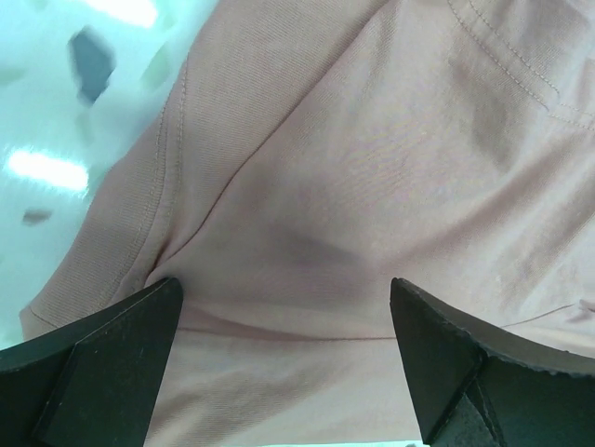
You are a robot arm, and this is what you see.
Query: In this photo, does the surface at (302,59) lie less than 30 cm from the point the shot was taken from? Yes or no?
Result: yes
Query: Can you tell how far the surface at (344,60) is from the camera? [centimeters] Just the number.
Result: 13.4
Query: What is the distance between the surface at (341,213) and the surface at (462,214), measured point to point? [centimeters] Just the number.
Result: 6.4
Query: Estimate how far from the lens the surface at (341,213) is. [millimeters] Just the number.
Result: 153
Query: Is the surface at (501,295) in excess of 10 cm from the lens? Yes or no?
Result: yes
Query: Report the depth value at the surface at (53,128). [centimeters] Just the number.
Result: 11.9
